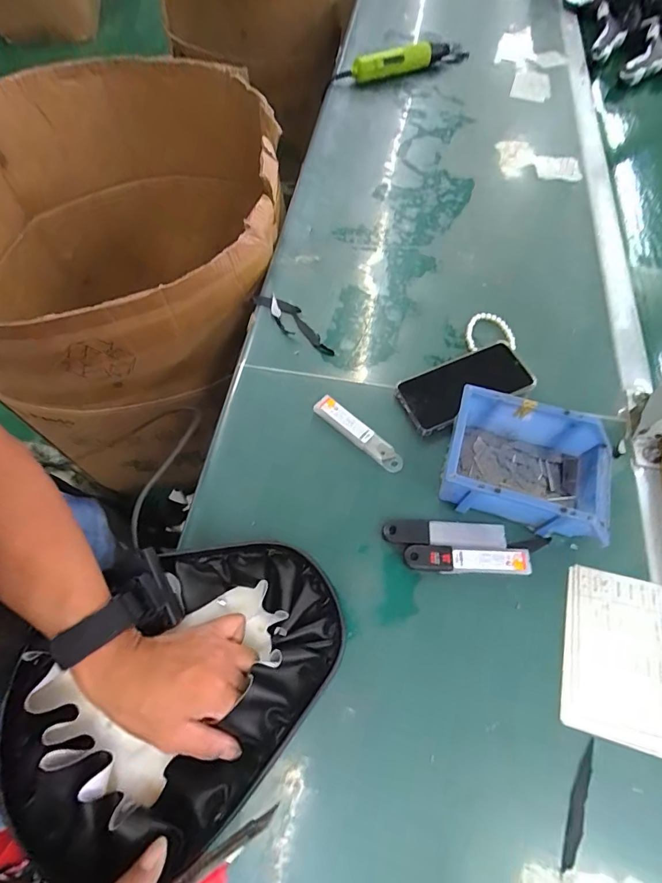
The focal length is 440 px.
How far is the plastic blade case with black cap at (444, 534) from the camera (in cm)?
46.4
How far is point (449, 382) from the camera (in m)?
0.53
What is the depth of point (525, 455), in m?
0.43
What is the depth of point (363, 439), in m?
0.51
